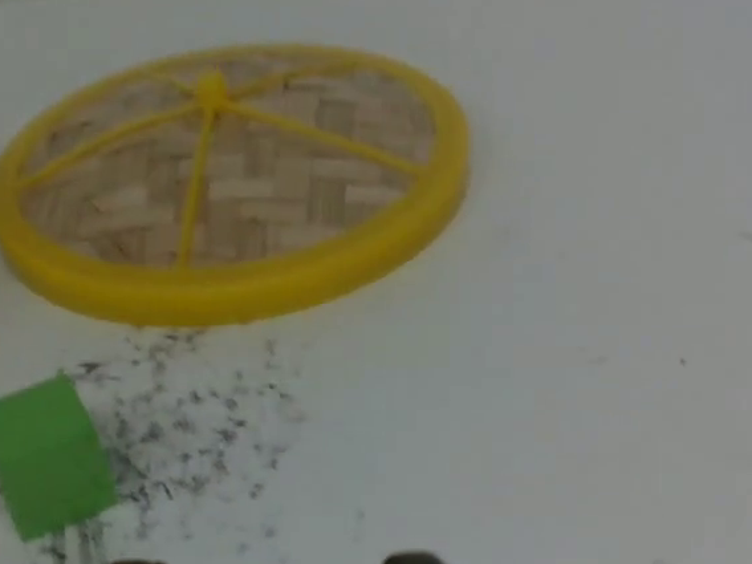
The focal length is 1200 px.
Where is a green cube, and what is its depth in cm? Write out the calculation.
Location: (39, 435)
Endpoints: (20, 390), (72, 523)
Apparent size = √((72 - 20)² + (523 - 390)²) = 143 px
Physical size ≈ 4.7 cm
Distance = focal length · physical size / apparent size = 1200 · 4.7 / 143 = 39.4 cm
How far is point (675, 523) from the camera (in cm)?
36.5
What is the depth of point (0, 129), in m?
0.642
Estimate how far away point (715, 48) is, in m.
0.590
